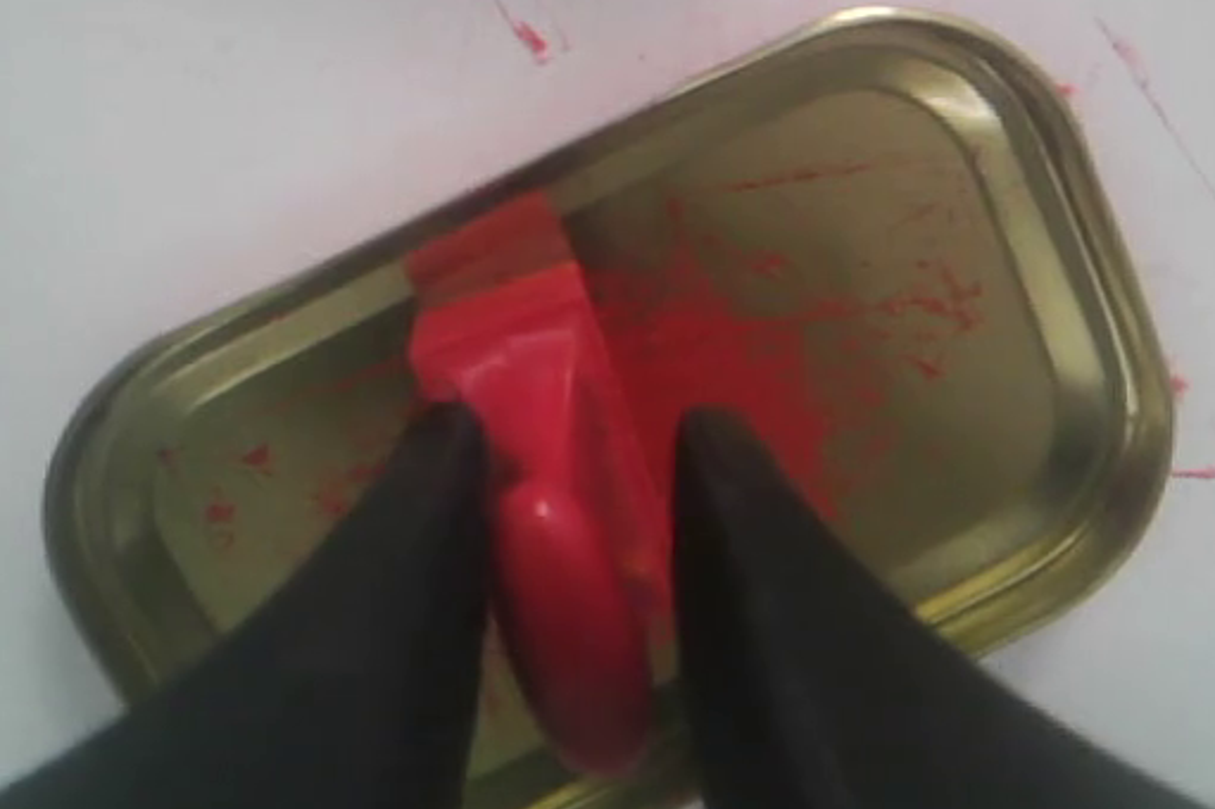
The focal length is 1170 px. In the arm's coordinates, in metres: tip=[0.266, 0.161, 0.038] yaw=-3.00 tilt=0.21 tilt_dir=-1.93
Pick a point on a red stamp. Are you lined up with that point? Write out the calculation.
Red stamp: pixel (521, 360)
Where the gripper would land: (571, 549)
Offset right in the picture ≈ -0.005 m
Offset up in the picture ≈ 0.018 m
Picture right, in the arm's axes = (cos(yaw), sin(yaw)) = (cos(-3.00), sin(-3.00)) = (-0.990, -0.141)
Picture up, in the arm's axes = (-sin(yaw), cos(yaw)) = (0.141, -0.990)
Move = offset right · picture right + offset up · picture up = -0.005 · (-0.990, -0.141) + 0.018 · (0.141, -0.990) = (0.007, -0.017) m
New position = tip + move = (0.266, 0.161) + (0.007, -0.017) = (0.273, 0.144) m
Distance to move = √(0.007² + (-0.017)²) = 0.018 m
Lined up (within 0.02 m)? 0.018 < 0.02, so yes
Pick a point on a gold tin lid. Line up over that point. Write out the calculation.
Gold tin lid: pixel (961, 262)
Where the gripper would land: (571, 549)
Offset right in the picture ≈ 0.057 m
Offset up in the picture ≈ 0.023 m
Picture right, in the arm's axes = (cos(yaw), sin(yaw)) = (cos(-3.00), sin(-3.00)) = (-0.990, -0.141)
Picture up, in the arm's axes = (-sin(yaw), cos(yaw)) = (0.141, -0.990)
Move = offset right · picture right + offset up · picture up = 0.057 · (-0.990, -0.141) + 0.023 · (0.141, -0.990) = (-0.053, -0.031) m
New position = tip + move = (0.266, 0.161) + (-0.053, -0.031) = (0.213, 0.130) m
Distance to move = √((-0.053)² + (-0.031)²) = 0.061 m
Lined up to begin with (within 0.02 m)? 0.061 ≥ 0.02, so no
